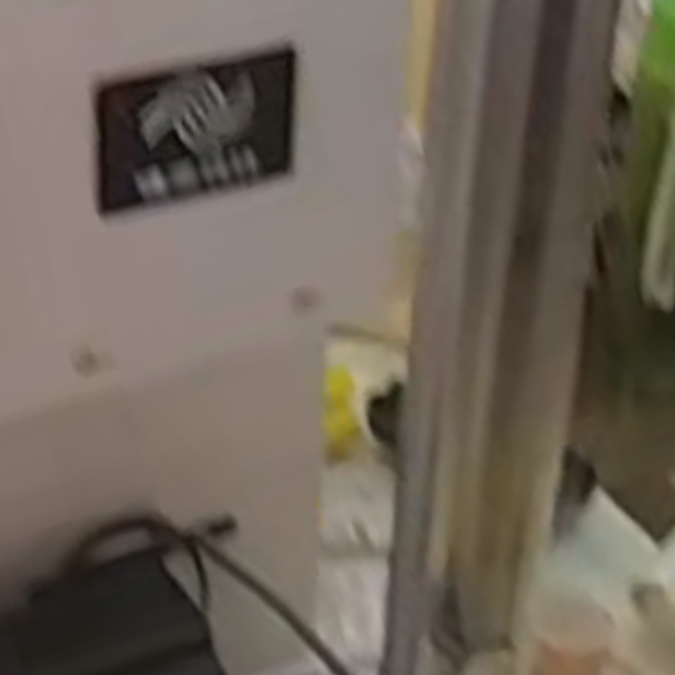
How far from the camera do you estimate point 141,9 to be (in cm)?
42.1

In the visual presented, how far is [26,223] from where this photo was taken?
433mm

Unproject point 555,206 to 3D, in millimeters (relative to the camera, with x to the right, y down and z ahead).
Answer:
(52, -31, 402)

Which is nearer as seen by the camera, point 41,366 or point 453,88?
point 453,88

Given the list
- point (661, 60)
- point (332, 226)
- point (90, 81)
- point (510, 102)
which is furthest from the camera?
point (661, 60)

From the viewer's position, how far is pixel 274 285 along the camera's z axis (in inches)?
19.28

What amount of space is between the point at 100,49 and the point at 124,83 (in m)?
0.012

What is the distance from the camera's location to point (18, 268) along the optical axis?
43.7 centimetres

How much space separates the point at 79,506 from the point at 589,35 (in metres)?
0.220

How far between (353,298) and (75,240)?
0.097 metres

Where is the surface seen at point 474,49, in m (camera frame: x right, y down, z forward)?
(0.030, -0.063, 0.375)

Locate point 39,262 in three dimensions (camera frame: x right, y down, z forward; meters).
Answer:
(-0.078, -0.020, 0.440)

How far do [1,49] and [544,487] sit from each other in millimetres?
186

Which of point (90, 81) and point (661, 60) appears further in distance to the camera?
point (661, 60)

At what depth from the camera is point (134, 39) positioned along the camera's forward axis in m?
0.425

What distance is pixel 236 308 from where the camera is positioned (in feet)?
1.597

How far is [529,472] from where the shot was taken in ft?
1.499

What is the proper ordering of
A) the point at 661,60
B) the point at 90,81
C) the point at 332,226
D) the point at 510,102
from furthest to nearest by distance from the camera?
the point at 661,60
the point at 332,226
the point at 90,81
the point at 510,102

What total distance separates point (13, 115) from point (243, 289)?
9.4 centimetres

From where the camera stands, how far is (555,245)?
409mm

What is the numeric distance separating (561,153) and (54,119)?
0.417 ft

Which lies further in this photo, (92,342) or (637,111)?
(637,111)

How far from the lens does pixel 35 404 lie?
0.466m
